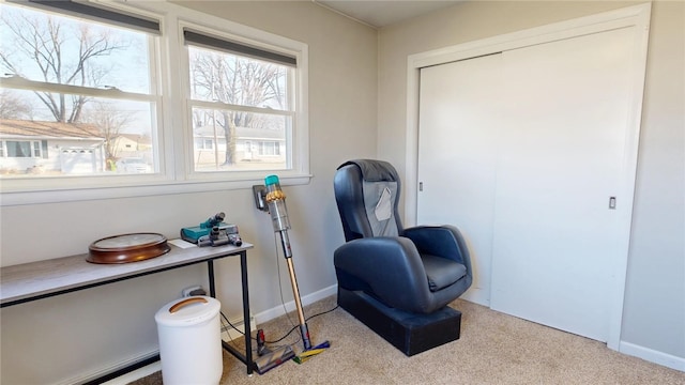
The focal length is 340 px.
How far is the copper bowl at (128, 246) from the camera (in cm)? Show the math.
Endpoints: (86, 257), (170, 246)
True size ~ 39.2 cm
Apparent size = sqrt((170 - 86)**2 + (257 - 246)**2) = 85 px
Distance = focal length * true size / apparent size = 340 * 39.2 / 85 = 156.8 cm
